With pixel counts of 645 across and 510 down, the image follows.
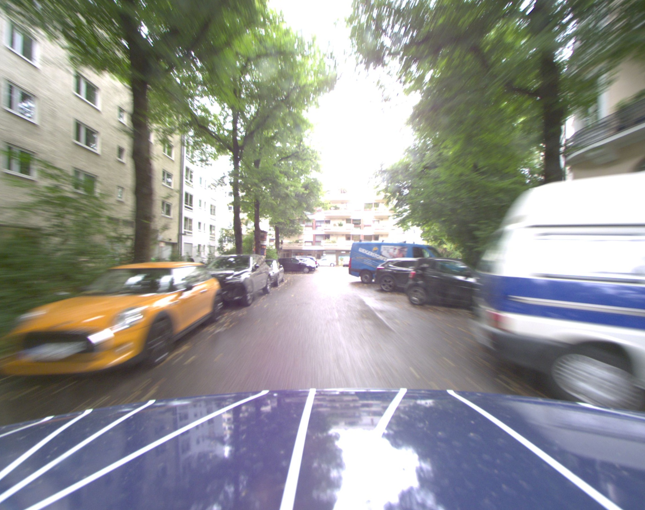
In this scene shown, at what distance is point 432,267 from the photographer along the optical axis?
8412mm

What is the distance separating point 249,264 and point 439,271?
20.2ft

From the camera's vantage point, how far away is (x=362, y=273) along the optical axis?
15116 millimetres

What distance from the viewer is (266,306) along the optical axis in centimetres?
882

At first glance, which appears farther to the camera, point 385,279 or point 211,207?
point 211,207

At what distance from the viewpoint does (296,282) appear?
17246 mm

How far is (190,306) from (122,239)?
34.1 ft

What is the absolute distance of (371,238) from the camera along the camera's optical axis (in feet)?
176

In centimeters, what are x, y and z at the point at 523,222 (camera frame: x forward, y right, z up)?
(339, 247, 40)

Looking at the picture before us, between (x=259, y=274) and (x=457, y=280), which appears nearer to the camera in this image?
(x=457, y=280)

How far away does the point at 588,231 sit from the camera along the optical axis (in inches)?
109

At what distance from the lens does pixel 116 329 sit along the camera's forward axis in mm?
3284

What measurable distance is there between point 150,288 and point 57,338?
2.76m

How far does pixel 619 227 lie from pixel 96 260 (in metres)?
8.77

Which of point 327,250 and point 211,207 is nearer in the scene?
point 211,207

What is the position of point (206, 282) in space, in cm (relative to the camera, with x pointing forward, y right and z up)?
(609, -270, -62)

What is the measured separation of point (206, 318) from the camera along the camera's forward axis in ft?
18.2

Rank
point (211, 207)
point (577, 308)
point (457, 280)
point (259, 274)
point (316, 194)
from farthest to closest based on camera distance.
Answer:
point (211, 207) → point (316, 194) → point (259, 274) → point (457, 280) → point (577, 308)

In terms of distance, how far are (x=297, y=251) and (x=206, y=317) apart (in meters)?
42.7

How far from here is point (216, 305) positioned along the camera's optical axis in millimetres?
6257

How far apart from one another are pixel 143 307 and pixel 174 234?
80.0 feet

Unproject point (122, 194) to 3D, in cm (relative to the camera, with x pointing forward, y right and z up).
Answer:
(1843, -1415, 427)

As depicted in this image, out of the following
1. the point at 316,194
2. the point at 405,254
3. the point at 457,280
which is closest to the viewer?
the point at 457,280
